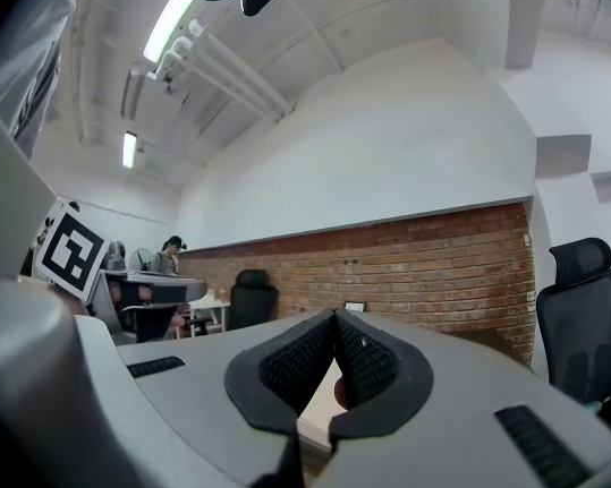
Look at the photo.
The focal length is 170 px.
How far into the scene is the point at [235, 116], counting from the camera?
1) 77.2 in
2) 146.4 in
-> 1
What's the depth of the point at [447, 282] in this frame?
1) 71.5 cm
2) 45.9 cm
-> 1
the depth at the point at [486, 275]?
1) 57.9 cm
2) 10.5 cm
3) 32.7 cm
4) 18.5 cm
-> 1
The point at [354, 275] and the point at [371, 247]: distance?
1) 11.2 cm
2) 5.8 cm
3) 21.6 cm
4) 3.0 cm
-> 3
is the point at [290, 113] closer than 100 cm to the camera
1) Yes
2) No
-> 2
